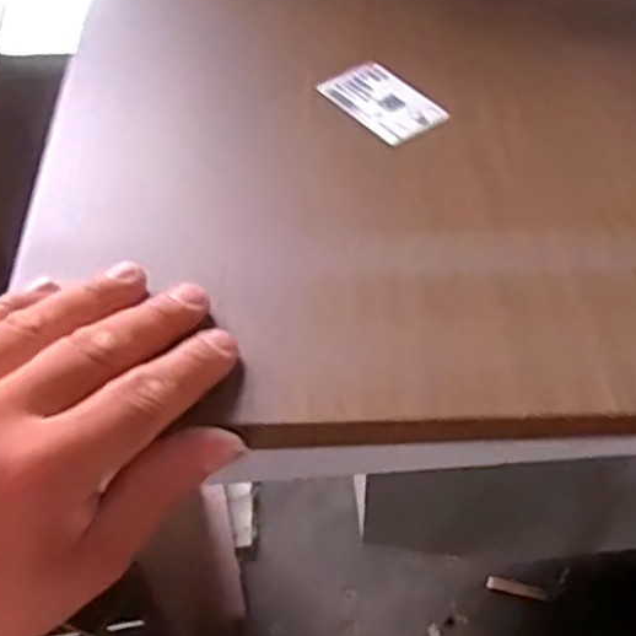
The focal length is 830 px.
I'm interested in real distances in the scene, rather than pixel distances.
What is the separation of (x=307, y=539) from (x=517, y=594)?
33.3 cm

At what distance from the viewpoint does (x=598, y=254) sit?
0.369 m

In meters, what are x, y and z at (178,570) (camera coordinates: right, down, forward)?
(-0.194, 0.351, 1.131)

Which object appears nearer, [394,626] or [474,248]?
[474,248]

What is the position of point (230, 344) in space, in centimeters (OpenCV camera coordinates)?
(-3.4, 1.1, 32.7)

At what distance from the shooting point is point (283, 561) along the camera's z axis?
4.085 ft

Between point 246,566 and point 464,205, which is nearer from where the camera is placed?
point 464,205

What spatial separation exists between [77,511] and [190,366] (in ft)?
0.211

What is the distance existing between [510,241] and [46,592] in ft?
0.792

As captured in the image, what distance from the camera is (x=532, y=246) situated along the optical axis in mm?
374

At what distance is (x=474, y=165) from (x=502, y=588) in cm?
95.5

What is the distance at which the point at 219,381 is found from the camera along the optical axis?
0.316m

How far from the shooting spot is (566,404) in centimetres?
31.2

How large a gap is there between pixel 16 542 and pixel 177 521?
0.913 metres

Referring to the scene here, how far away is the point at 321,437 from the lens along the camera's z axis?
31.1 cm

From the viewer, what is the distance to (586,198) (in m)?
0.398

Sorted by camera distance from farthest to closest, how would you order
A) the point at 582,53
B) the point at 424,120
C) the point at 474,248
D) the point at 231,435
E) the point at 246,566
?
the point at 246,566 → the point at 582,53 → the point at 424,120 → the point at 474,248 → the point at 231,435

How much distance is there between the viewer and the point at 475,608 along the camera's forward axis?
1193 mm

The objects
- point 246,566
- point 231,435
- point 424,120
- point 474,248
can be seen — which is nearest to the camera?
point 231,435

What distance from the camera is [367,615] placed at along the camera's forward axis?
1.188 meters

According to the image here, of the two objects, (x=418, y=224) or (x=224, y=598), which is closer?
(x=418, y=224)

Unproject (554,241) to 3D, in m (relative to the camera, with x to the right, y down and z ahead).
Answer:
(0.107, -0.034, 0.376)

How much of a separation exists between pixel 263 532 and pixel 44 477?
105.4 cm
